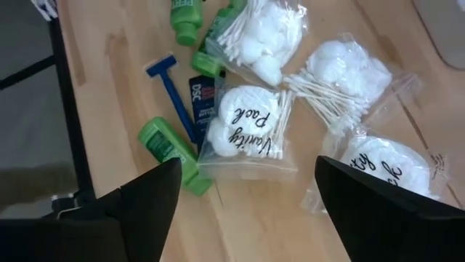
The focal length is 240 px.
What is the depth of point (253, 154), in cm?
22.6
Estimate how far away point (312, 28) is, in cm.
27.2
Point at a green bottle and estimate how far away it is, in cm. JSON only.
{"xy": [158, 137], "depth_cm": 26.0}
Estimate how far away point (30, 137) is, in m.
1.384
